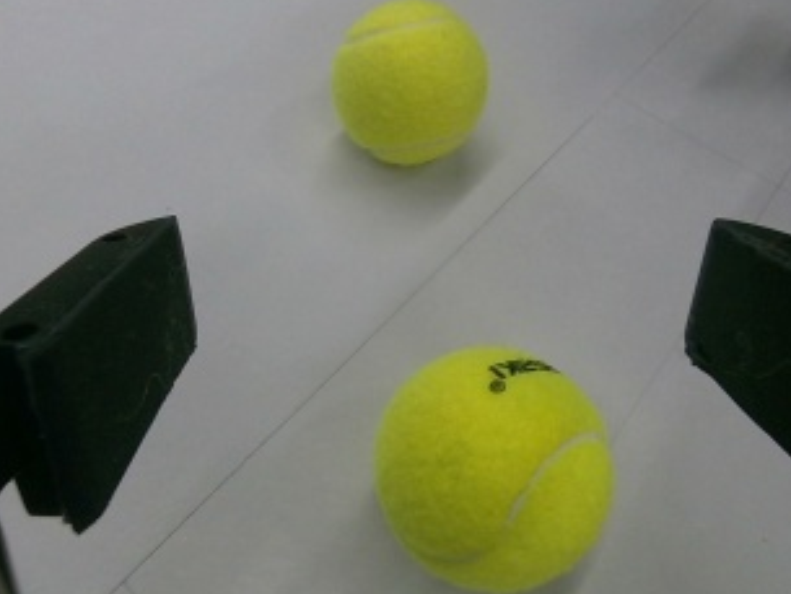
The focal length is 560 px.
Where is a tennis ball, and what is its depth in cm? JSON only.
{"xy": [494, 475], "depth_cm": 13.1}
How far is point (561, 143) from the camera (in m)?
0.278
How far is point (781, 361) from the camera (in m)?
0.077
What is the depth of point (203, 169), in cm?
25.5
